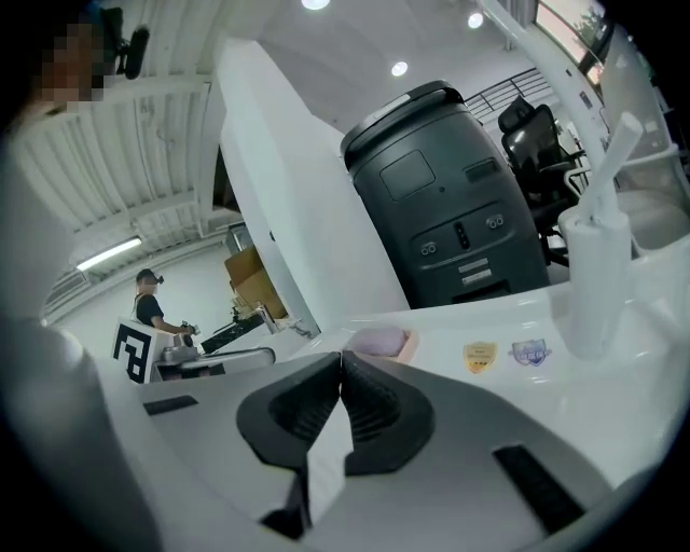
**Say whether pixel (265, 249) is located less than 84 inches from the camera that shot this. True or false?**
True.

**Depth ordering question: pixel (383, 201) in front of pixel (204, 212) relative to the camera? True or false?**
True.

**How far off is pixel (319, 155) from whoever took this picture?**
Pixel (319, 155) sits about 17.7 inches away.

**At what distance from the camera does pixel (285, 305) appear?**
I'd estimate 50.4 inches.

**How far into the scene is pixel (423, 304), counting from the camera?**
About 22.8 inches from the camera.

